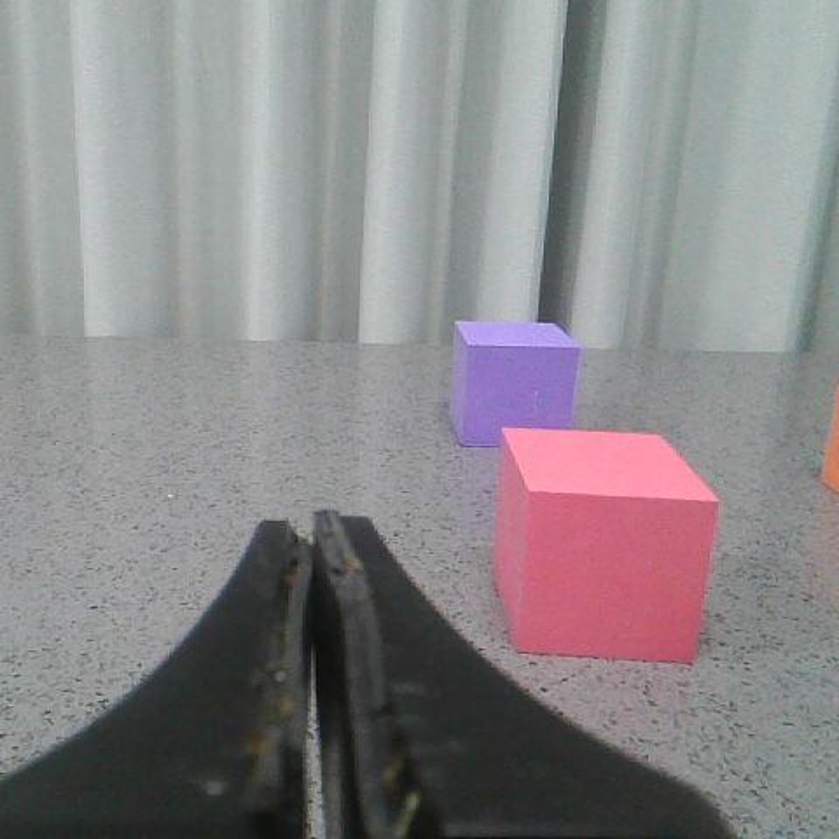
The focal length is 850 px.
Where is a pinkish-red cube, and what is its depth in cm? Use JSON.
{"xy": [605, 533], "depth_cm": 28.0}
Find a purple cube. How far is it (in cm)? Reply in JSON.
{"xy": [514, 371], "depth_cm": 47.1}
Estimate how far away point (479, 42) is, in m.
0.675
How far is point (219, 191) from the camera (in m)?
0.711
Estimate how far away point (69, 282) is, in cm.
73.9
